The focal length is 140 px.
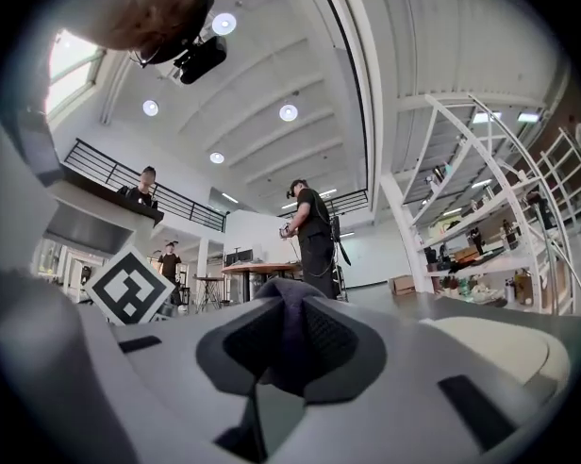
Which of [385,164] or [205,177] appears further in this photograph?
[205,177]

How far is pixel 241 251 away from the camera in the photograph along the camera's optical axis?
4.715 metres

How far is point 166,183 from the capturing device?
387.7 cm

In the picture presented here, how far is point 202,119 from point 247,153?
2.248 m

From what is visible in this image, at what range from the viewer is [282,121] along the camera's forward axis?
14.312 feet

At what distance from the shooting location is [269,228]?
4601 millimetres

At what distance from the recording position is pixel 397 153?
7.324 feet

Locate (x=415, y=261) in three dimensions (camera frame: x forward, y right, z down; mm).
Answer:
(1873, 2058, 511)

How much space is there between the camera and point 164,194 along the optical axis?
3.671 meters

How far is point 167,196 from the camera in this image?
385.1cm

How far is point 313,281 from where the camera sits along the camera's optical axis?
1.238 meters

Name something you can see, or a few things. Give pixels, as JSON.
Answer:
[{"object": "cloth", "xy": [292, 353]}, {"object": "lid", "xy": [493, 343]}]

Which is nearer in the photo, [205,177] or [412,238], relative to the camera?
[412,238]

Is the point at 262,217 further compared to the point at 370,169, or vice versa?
the point at 262,217

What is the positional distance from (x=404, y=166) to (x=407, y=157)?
303mm

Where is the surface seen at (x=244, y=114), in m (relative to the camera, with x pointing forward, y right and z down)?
(3.951, -1.618, -4.089)

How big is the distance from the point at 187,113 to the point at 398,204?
678.1 cm

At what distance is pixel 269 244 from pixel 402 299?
3623mm
